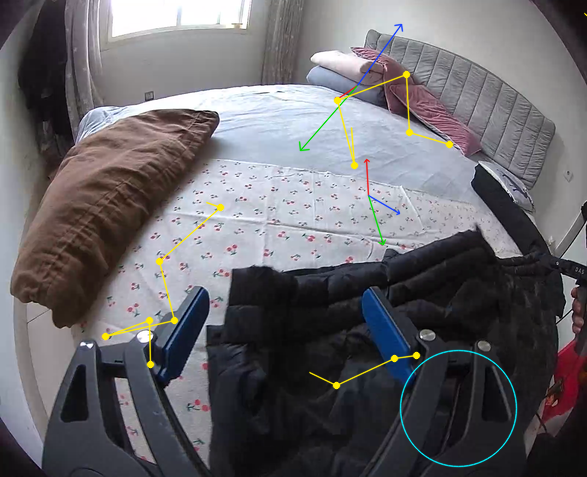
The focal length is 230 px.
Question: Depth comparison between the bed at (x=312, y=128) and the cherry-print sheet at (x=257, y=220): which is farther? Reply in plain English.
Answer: Between the bed at (x=312, y=128) and the cherry-print sheet at (x=257, y=220), the greater distance from the camera belongs to the bed.

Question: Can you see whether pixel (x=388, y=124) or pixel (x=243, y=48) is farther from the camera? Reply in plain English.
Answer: Between pixel (x=388, y=124) and pixel (x=243, y=48), the more distant from the lens is pixel (x=243, y=48).

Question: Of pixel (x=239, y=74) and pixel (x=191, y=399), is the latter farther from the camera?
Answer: No

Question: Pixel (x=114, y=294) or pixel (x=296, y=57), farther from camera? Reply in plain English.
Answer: Of the two, pixel (x=114, y=294) and pixel (x=296, y=57), the farther is pixel (x=296, y=57).

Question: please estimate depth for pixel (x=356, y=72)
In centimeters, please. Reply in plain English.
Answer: From the look of it, pixel (x=356, y=72) is 119.4 cm from the camera.

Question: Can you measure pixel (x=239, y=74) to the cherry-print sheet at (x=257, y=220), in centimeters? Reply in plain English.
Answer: From pixel (x=239, y=74) to the cherry-print sheet at (x=257, y=220) it is 219.7 cm.

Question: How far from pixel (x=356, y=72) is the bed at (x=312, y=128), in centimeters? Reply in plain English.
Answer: The vector from the bed at (x=312, y=128) to pixel (x=356, y=72) has a length of 103.2 cm.

